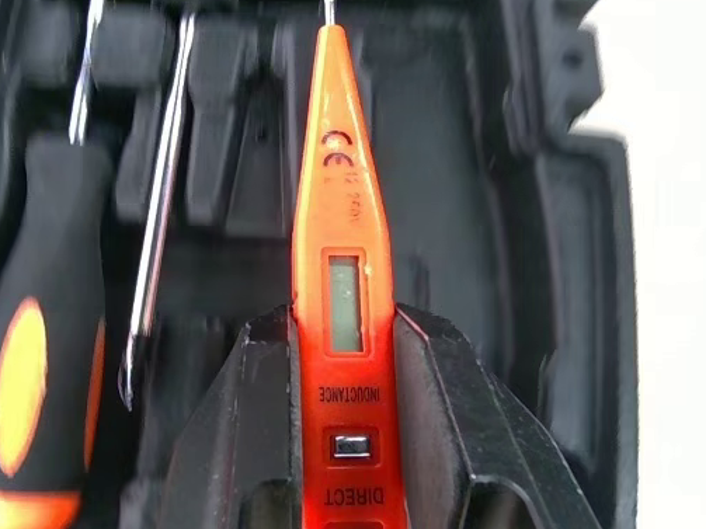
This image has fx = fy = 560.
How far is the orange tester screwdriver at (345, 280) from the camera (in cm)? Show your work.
True size ≈ 1.6 cm
Edges: (294, 282), (392, 279)
Size in the image = √((392 - 294)² + (282 - 279)²) = 98 px
Distance from the camera = focal length · true size / size in the image = 560 · 1.6 / 98 = 9.1 cm
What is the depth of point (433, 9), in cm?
14.3
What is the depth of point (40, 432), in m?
0.101
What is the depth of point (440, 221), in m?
0.133
